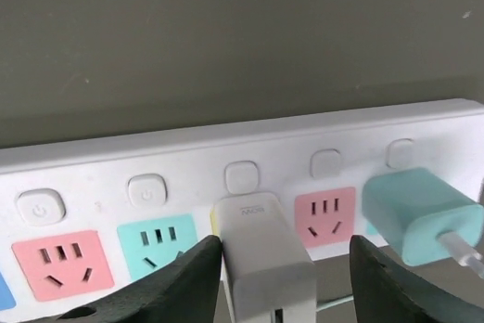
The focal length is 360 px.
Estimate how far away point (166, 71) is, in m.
0.167
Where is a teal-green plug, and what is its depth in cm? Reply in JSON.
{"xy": [422, 215], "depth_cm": 15.8}
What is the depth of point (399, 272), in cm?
10.3
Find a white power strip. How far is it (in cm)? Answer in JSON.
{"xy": [184, 159], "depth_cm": 15.8}
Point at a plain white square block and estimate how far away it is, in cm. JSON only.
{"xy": [268, 283], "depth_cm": 12.8}
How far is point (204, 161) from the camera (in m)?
0.160
